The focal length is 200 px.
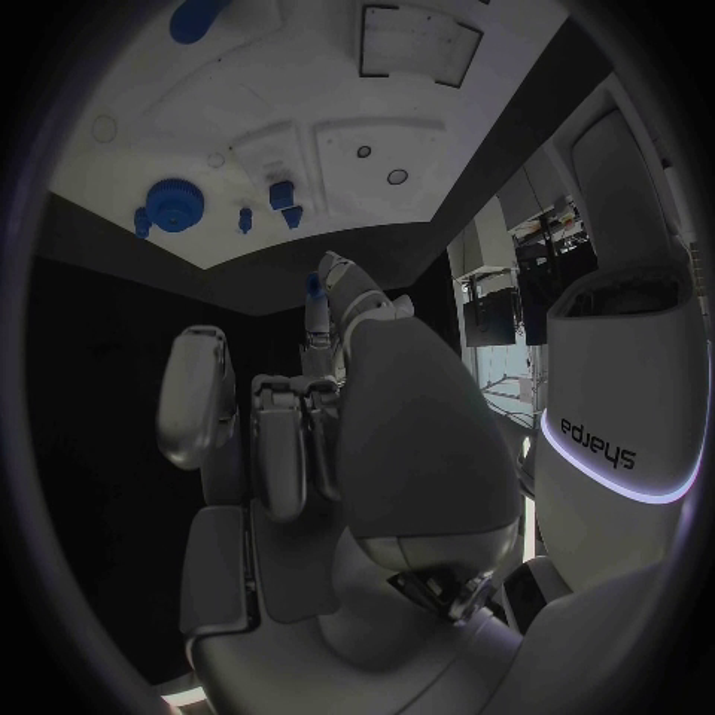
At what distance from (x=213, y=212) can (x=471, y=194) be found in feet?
1.068

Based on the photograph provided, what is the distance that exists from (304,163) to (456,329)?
1.493 metres

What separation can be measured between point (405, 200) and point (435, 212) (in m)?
0.067

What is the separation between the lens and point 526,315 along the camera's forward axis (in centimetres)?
87.9

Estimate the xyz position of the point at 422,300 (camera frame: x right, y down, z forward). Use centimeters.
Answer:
(48.2, -31.2, 131.9)

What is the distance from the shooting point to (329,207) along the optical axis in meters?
0.214

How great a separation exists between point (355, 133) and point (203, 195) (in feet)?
0.497

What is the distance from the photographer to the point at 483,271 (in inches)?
51.43

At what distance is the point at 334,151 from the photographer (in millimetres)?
136

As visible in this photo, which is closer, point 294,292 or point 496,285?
point 294,292

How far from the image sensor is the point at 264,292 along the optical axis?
0.464 m

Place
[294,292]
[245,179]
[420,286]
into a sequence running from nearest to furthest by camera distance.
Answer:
[245,179]
[294,292]
[420,286]

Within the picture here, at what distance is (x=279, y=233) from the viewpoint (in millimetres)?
246

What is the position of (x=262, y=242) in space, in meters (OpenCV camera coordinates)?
(-0.130, -0.133, 0.255)

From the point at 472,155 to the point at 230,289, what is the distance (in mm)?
466

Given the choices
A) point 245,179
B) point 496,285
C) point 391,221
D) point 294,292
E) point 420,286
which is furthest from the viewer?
point 496,285

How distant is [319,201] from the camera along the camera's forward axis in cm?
19.9

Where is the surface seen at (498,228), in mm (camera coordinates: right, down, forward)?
(1071, -754, 1130)

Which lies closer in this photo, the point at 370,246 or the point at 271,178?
the point at 271,178

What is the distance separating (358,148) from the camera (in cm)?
13.6

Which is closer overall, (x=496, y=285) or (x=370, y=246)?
(x=370, y=246)

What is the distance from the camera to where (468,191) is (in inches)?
8.24

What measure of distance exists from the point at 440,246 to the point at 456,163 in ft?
0.767
